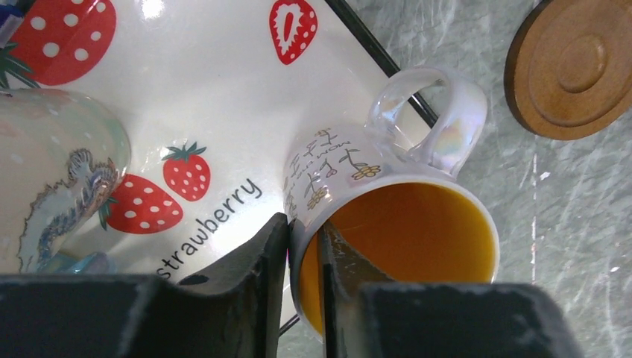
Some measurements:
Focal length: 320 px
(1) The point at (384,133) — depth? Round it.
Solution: 7 inches
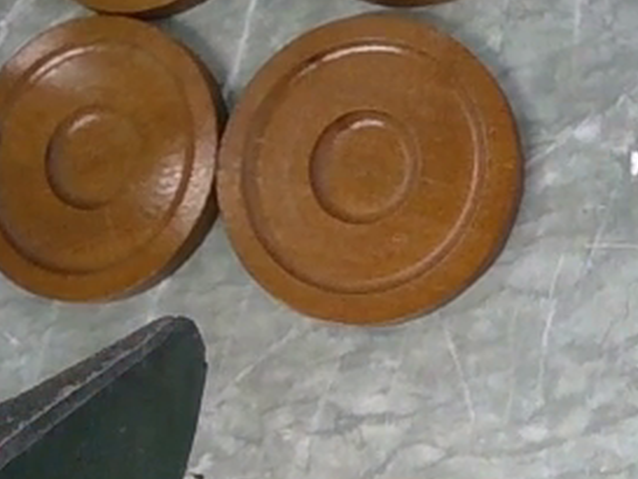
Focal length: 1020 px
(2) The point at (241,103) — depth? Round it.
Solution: 15 inches
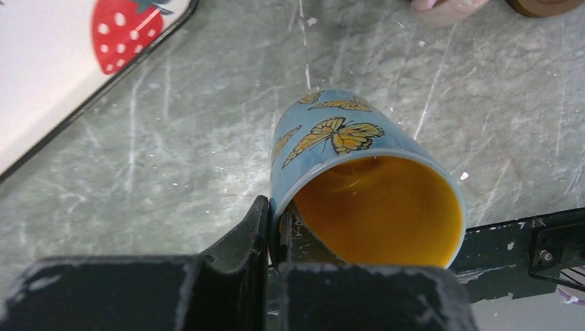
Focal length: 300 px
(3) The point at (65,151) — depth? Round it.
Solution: 11 inches
